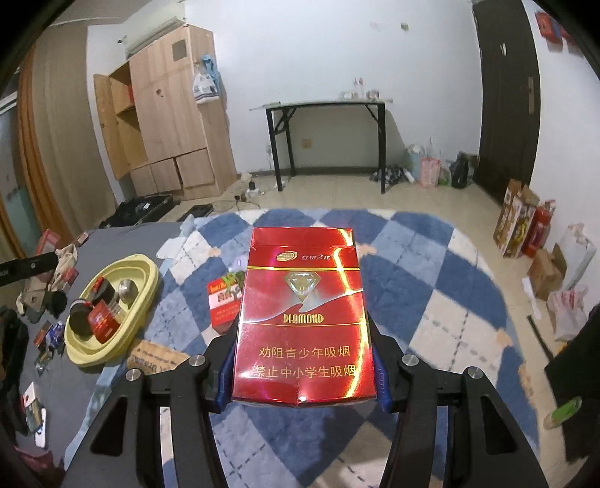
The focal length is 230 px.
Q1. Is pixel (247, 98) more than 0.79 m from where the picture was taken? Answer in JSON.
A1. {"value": true}

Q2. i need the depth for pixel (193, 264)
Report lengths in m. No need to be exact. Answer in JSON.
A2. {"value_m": 0.46}

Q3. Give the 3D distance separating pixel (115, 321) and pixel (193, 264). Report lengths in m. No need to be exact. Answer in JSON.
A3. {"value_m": 0.21}

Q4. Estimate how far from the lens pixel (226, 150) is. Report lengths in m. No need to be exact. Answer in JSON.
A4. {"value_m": 2.00}

